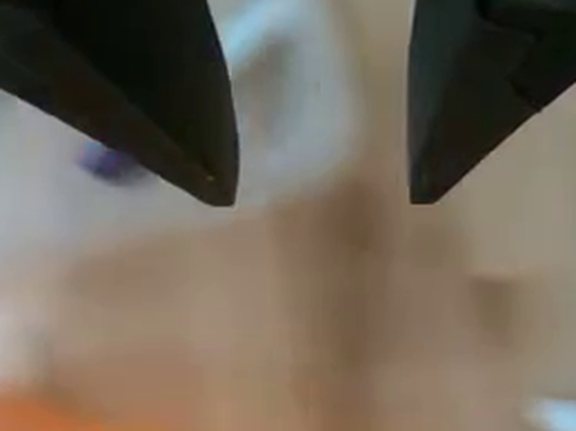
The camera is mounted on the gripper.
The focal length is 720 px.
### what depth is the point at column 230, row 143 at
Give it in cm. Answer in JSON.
{"value_cm": 11.5}

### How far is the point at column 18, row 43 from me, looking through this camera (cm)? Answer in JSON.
{"value_cm": 6.8}

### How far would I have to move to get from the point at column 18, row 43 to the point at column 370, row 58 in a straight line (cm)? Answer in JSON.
{"value_cm": 15.5}

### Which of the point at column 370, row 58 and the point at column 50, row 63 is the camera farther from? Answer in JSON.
{"value": "point at column 370, row 58"}

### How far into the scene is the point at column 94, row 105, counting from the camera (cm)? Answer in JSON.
{"value_cm": 8.0}

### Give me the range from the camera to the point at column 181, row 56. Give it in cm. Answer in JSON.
{"value_cm": 9.5}

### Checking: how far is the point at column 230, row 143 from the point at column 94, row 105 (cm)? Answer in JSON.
{"value_cm": 3.7}

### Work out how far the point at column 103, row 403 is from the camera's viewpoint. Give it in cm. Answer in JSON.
{"value_cm": 23.5}

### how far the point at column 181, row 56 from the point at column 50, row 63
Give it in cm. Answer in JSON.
{"value_cm": 2.6}

